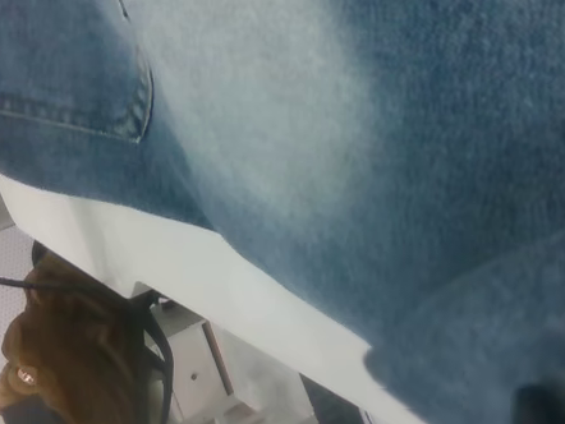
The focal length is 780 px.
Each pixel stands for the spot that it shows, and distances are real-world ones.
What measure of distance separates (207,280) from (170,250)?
4.4 cm

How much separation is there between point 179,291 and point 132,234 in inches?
2.49

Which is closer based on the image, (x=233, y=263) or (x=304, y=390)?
(x=233, y=263)

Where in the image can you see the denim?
(472,148)

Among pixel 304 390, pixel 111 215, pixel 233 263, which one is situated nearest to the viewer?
pixel 233 263

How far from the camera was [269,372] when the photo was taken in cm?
157.3

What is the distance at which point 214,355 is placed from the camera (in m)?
4.53

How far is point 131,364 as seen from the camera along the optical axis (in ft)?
7.77

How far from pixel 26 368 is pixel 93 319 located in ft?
0.76

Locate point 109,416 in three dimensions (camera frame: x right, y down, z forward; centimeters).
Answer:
(-50.8, 60.3, 229.0)

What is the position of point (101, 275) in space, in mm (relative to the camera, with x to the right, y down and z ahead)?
(-136, 48, 587)

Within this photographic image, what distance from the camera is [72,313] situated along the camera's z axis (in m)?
2.34

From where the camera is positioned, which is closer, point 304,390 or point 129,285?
point 129,285

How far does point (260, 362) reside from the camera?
1598 millimetres

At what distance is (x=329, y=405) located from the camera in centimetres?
130.6

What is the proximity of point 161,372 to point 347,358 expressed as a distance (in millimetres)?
2454

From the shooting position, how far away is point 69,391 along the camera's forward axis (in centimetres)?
224.9

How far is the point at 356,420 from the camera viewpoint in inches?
48.83
